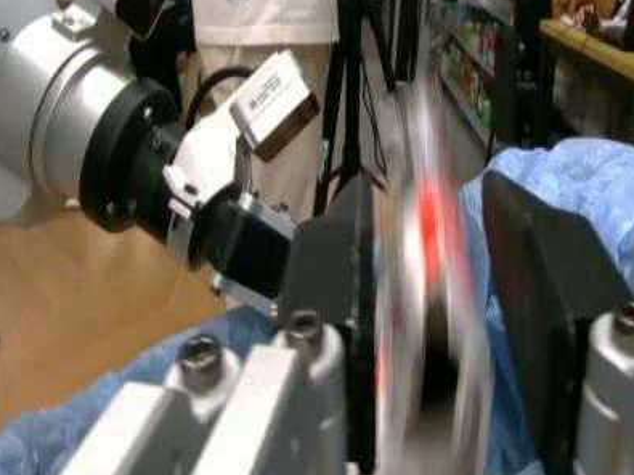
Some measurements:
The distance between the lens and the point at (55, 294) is 2.033 m.
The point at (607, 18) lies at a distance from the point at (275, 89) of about 2.024 m.
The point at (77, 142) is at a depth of 0.294 m.
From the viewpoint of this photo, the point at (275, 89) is 0.287 m away.
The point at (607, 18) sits 1.860 m from the camera.
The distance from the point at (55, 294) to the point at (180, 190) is 1.957 m.
